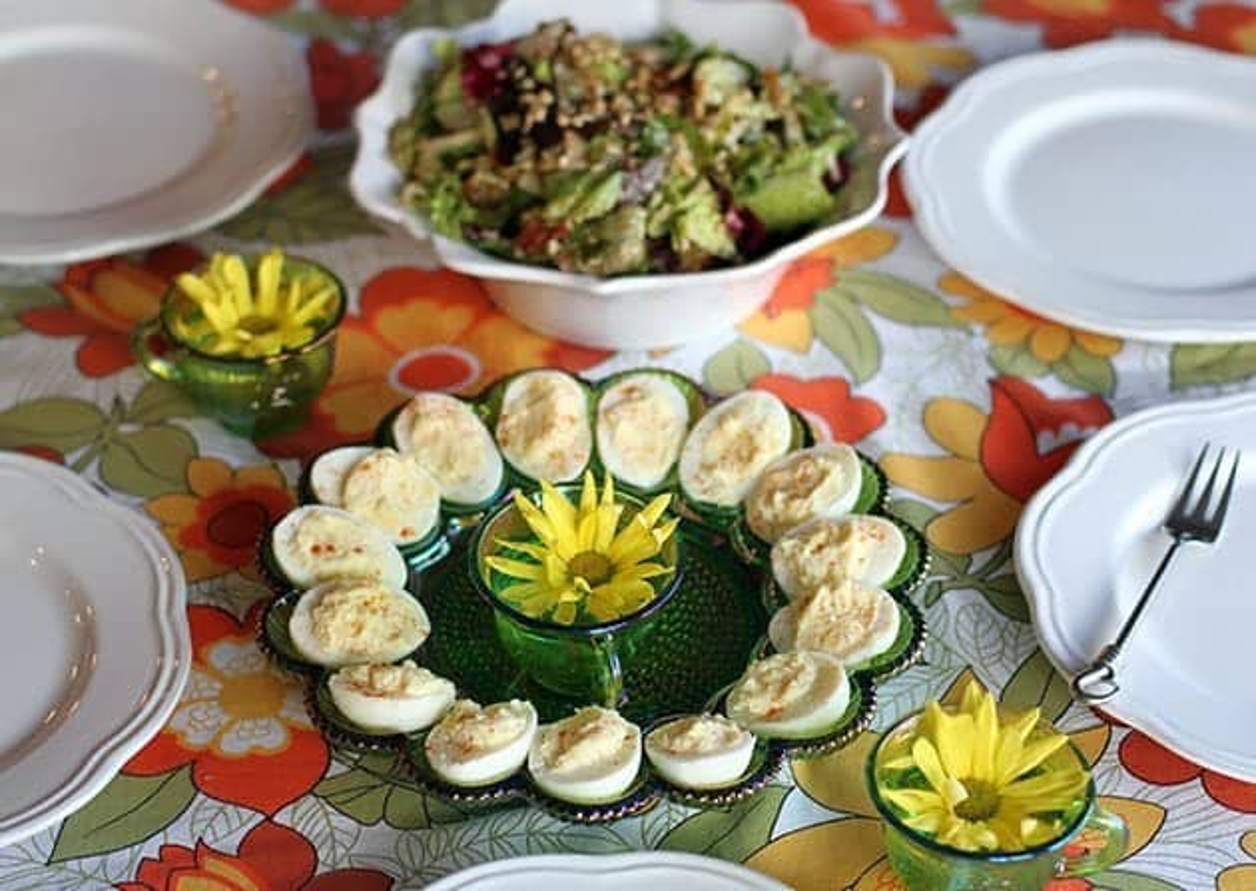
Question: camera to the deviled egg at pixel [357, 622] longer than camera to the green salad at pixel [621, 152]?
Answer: No

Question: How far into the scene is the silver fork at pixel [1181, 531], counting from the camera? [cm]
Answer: 109.6 centimetres

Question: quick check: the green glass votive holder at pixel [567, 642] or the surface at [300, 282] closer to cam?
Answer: The green glass votive holder at pixel [567, 642]

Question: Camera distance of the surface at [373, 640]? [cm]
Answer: 102.0 centimetres

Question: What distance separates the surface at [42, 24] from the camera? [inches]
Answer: 56.3 inches

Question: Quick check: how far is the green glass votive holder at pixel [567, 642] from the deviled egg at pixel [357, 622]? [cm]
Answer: 8.9 centimetres

